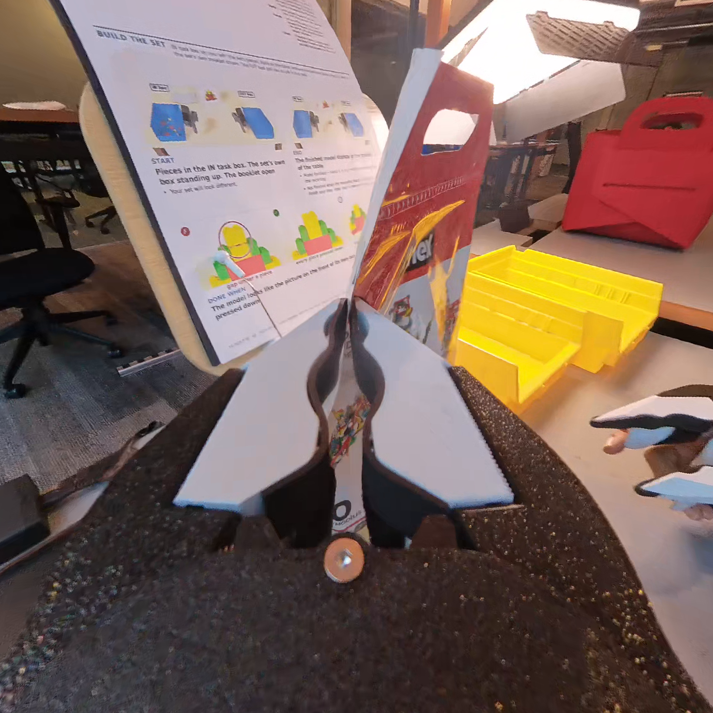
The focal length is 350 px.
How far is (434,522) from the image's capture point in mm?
62

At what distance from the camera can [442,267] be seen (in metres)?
0.240

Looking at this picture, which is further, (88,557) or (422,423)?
(422,423)

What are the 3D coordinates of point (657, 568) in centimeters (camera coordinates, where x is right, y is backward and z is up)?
(26.8, -32.6, -18.7)

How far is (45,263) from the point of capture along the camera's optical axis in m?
1.522

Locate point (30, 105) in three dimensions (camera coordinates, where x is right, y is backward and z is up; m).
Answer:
(-1.184, -1.215, 0.915)

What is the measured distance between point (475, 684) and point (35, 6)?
4264 mm

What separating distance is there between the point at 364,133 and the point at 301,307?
0.751 ft

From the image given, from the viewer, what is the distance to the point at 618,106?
4738 mm

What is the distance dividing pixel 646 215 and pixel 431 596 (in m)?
1.185

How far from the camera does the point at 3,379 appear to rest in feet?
4.688

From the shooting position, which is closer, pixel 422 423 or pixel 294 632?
pixel 294 632

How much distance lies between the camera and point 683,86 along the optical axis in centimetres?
469.3

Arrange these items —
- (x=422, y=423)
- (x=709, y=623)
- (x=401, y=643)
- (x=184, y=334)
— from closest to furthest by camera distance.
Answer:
1. (x=401, y=643)
2. (x=422, y=423)
3. (x=184, y=334)
4. (x=709, y=623)

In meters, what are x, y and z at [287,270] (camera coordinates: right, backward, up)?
(-0.064, -0.321, 0.081)

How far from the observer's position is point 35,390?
150.4 cm

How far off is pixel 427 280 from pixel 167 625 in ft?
0.687

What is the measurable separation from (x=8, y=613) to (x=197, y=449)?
0.360 metres

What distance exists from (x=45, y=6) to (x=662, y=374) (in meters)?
4.274

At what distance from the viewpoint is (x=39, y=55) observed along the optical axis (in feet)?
8.312

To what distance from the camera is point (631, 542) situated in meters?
0.344

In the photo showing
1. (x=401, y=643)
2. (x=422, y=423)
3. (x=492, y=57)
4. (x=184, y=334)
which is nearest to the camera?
(x=401, y=643)

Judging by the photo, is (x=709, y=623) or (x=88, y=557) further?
(x=709, y=623)
